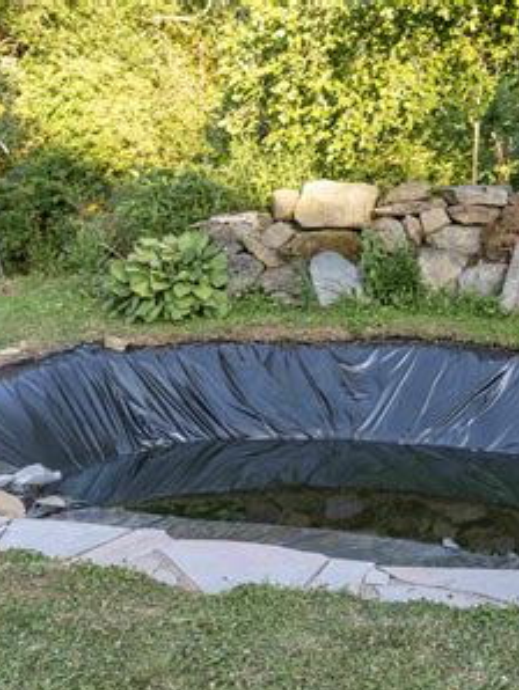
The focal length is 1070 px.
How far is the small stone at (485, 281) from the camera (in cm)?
754.3
